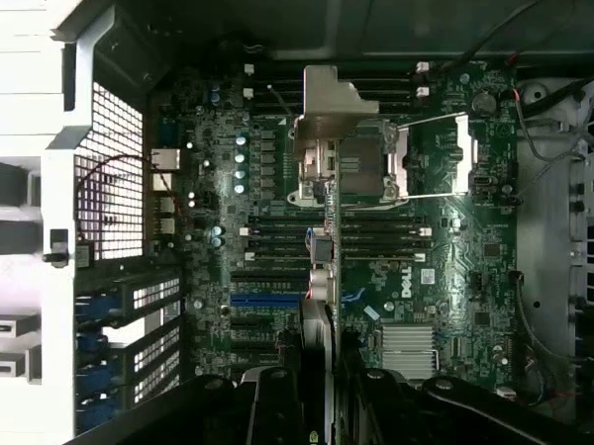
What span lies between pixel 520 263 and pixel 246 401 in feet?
1.053

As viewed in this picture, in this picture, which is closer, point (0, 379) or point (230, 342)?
point (230, 342)

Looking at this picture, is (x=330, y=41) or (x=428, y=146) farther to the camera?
(x=428, y=146)

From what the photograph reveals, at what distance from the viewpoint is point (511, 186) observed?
1.078 ft

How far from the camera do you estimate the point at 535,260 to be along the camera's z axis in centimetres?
34.2

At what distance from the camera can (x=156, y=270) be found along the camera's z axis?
30.0cm

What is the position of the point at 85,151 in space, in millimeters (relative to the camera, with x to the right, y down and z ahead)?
(-125, -42, 230)

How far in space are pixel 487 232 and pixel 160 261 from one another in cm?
27.6

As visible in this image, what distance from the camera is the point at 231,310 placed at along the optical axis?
13.29 inches

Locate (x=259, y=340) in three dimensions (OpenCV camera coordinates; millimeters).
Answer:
(-32, 103, 335)

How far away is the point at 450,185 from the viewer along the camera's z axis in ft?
1.087

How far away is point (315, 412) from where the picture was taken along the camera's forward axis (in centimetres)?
12.8

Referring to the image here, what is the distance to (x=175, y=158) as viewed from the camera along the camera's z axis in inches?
12.36

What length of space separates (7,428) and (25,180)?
0.773 feet

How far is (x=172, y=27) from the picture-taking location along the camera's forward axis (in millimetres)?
285

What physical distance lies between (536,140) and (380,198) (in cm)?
15.1

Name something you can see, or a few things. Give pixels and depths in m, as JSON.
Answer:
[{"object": "gpu", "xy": [318, 317], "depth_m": 0.146}, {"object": "motherboard", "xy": [446, 247], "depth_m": 0.330}]

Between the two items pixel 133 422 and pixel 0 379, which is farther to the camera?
pixel 0 379
